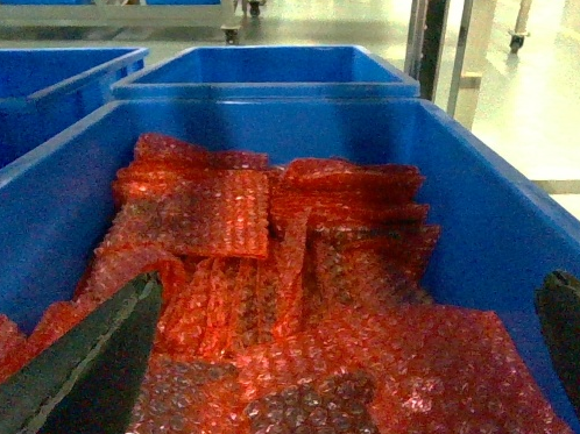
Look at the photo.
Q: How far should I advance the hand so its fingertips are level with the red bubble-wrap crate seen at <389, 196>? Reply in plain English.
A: Still 303 mm.
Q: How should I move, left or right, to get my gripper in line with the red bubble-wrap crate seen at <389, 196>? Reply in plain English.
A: Right!
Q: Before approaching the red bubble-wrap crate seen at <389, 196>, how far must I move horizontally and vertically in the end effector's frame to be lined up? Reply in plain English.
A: Shift 68 mm to the right and 167 mm down.
